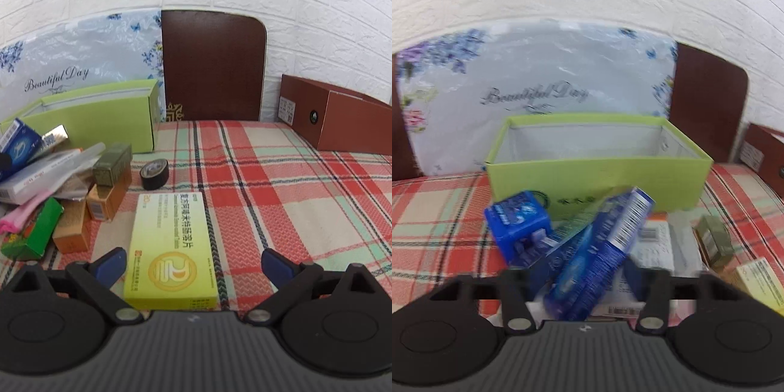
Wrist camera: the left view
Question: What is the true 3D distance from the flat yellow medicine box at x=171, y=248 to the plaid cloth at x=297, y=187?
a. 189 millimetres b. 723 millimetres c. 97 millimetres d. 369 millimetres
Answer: a

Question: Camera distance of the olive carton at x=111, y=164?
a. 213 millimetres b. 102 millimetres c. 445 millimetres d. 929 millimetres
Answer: a

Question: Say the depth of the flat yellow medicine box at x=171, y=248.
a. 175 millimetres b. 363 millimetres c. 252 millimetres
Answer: a

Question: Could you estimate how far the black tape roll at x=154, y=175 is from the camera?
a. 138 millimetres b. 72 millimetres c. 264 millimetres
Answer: c

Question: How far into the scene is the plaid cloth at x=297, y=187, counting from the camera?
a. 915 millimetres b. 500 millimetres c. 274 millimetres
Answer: c

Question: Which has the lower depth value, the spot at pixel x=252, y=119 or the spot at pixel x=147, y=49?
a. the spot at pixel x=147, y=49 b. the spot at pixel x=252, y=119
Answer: a

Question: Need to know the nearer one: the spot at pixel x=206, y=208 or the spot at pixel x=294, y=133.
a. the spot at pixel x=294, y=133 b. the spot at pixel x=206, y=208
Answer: b

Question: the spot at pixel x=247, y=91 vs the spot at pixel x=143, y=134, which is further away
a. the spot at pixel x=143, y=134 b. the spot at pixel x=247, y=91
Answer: b

